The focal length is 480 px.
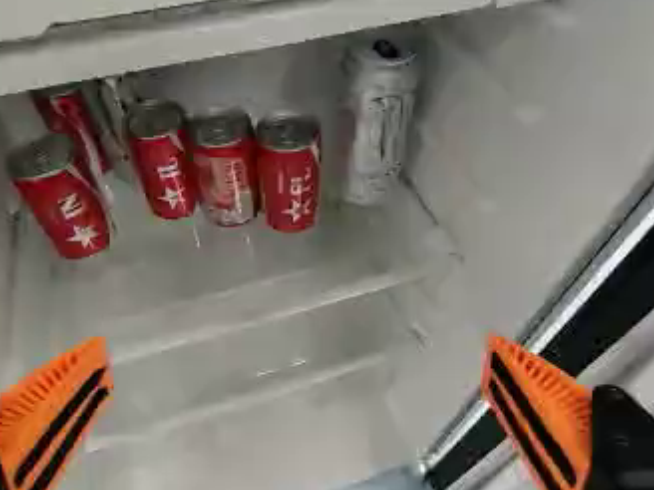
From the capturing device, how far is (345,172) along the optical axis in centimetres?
46.0

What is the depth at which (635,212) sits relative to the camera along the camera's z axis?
0.28 m

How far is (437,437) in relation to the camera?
61.4cm

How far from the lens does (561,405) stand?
0.461ft

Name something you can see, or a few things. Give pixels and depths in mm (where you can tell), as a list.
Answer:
- shelf [252,271]
- pale can [377,122]: 403 mm
- tilted can [58,198]: 368 mm

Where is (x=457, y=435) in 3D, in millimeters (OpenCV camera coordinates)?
(152, 223, 571)

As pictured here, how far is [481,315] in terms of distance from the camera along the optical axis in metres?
0.43

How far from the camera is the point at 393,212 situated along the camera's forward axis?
1.671 ft

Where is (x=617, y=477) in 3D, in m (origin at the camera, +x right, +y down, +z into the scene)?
(0.067, 0.054, 0.114)

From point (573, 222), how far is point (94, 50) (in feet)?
0.94

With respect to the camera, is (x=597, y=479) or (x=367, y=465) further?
(x=367, y=465)

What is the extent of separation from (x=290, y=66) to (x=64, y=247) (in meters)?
0.31

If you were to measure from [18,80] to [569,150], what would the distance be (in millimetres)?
296

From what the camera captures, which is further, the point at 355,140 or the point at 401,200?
the point at 401,200

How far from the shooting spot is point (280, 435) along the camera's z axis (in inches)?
27.34

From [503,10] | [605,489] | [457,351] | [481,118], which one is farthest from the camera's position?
[457,351]

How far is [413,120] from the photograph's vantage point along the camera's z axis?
18.01 inches

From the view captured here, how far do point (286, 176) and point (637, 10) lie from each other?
0.26 metres
